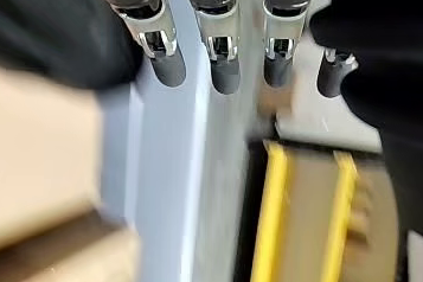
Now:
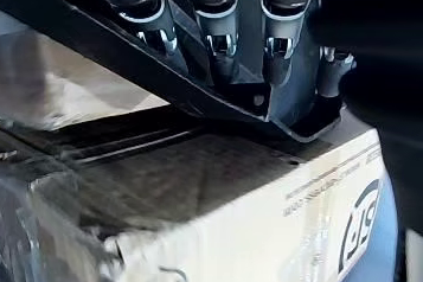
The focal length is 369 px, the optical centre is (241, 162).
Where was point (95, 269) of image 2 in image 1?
out of view
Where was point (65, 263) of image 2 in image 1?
out of view
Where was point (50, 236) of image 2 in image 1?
out of view
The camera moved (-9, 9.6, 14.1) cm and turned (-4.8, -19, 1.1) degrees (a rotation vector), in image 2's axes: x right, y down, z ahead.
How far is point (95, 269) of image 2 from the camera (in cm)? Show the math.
In image 1: out of view, so can't triangulate
Depth by eye: about 11.1 cm
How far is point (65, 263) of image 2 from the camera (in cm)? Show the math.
In image 1: out of view, so can't triangulate
Depth by eye: about 12.4 cm
